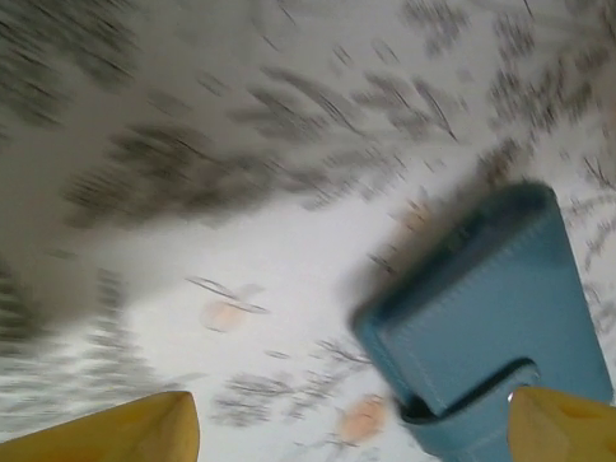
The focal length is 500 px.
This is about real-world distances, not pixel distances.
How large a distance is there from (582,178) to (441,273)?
0.08m

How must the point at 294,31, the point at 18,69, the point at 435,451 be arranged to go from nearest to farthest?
1. the point at 18,69
2. the point at 294,31
3. the point at 435,451

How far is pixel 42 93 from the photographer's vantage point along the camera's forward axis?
0.10 metres

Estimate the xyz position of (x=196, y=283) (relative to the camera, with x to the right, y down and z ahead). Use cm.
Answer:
(-2.7, 1.3, 12.5)

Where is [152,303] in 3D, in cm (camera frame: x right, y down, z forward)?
(-3.7, 1.7, 12.1)

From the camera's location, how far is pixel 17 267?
0.11 m

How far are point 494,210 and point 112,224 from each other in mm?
110

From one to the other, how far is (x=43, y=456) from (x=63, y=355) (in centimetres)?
4.5

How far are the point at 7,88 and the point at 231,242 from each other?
5.6 centimetres

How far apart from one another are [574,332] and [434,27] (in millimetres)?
114

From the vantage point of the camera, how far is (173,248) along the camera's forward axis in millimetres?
120

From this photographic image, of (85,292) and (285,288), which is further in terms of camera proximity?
(285,288)

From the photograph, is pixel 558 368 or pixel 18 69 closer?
pixel 18 69

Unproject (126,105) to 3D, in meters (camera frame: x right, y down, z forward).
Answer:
(-0.038, -0.027, 0.107)

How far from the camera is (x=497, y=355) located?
6.06 inches

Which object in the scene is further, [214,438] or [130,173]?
[214,438]

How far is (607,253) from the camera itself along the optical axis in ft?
0.67

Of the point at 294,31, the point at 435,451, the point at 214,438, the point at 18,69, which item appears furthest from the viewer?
the point at 435,451

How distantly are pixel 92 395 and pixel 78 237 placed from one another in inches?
1.54

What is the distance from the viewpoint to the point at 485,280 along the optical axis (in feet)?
0.47

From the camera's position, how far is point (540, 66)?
0.514 feet

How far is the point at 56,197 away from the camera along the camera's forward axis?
0.11 metres

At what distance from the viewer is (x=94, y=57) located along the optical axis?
0.335ft
